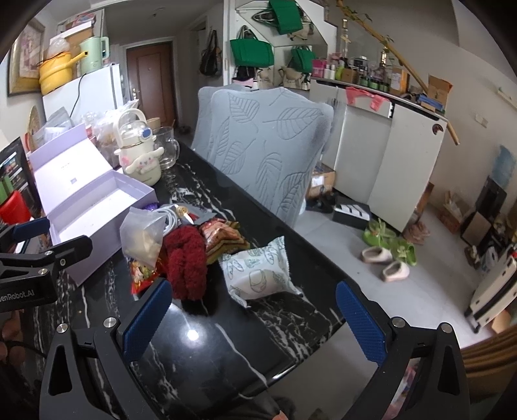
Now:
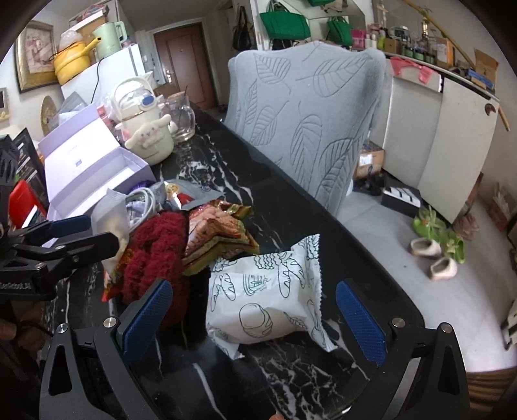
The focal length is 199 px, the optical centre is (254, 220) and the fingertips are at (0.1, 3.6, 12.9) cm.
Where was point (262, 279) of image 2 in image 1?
[255, 260]
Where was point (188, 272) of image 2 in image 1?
[207, 262]
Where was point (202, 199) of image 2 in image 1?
[204, 217]
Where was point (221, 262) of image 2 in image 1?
[226, 255]
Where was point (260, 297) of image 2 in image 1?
[258, 267]
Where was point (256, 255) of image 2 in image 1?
[248, 250]
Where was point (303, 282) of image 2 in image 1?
[279, 259]
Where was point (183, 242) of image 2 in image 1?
[204, 243]
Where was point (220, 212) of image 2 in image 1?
[224, 224]
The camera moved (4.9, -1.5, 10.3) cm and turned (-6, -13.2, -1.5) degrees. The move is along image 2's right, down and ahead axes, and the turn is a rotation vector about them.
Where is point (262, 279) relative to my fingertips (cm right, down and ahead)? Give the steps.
In image 1: (255, 260)
Lens distortion: small
With the camera's turn undone = (255, 260) rotated by (6, 13.2, 1.5) degrees = (301, 240)
Disparity in x = 301 - 262 = 39 px
Pixels from centre = 301 - 254 = 47 px
Depth = (focal length * move right - pixels from centre * move ahead) / disparity = (199 * 4.9 - 47 * 10.3) / 39 = (975.1 - 484.1) / 39 = 491 / 39 = 12.6 cm
Right of the camera = (x - centre x) * depth / focal length = (262 - 254) * 12.6 / 199 = 0.5 cm
Down from the camera = (y - centre y) * depth / focal length = (279 - 220) * 12.6 / 199 = 3.7 cm
From the fingertips = (right, down, depth) - fingertips = (0.5, 3.7, 12.6) - (0.1, 3.6, 12.9) = (0.4, 0.1, -0.3) cm
Is that point where the fingertips would close? yes
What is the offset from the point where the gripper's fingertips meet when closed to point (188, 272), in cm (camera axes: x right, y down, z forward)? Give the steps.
In image 1: (207, 262)
Lens distortion: small
With the camera's turn undone = (207, 262) rotated by (6, 13.2, 1.5) degrees = (253, 239)
Disparity in x = 253 - 188 = 65 px
Pixels from centre = 253 - 254 = -1 px
Depth = (focal length * move right - pixels from centre * move ahead) / disparity = (199 * 4.9 - (-1) * 10.3) / 65 = (975.1 - (-10.3)) / 65 = 985.4 / 65 = 15.2 cm
Right of the camera ~ -5.4 cm
Down from the camera ~ 4.2 cm
From the fingertips = (right, down, depth) - fingertips = (-5.4, 4.2, 15.2) - (0.1, 3.6, 12.9) = (-5.5, 0.6, 2.3) cm
Is that point where the fingertips would close? no
